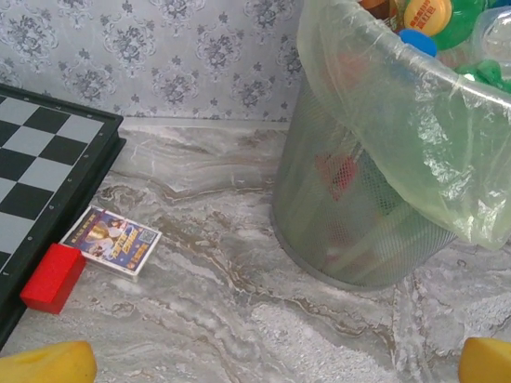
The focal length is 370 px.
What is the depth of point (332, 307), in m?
0.42
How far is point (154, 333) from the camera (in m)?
0.36
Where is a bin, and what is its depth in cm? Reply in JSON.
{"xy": [365, 204], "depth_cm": 31.5}
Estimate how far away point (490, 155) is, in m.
0.21
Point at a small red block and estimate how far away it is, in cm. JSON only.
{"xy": [45, 293], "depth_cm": 33.3}
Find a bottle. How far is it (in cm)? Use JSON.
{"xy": [446, 20], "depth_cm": 28.0}
